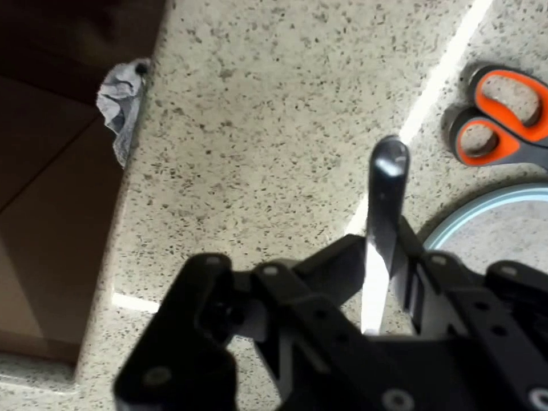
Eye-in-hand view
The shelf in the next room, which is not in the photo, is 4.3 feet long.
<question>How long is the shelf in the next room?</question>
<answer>The shelf is 4.3 feet long.</answer>
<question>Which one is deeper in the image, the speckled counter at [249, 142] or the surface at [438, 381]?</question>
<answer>the speckled counter at [249, 142]</answer>
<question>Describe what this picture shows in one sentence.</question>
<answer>A black gripper holds a shiny metal utensil over a speckled counter, with orange-handled scissors and a round item with a pale blue rim on the right and a crumpled grey cloth at the counter's edge.</answer>
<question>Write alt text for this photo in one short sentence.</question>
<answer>A black gripper holding a shiny metal utensil above a speckled countertop.</answer>
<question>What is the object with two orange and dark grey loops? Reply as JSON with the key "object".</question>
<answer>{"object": "scissors"}</answer>
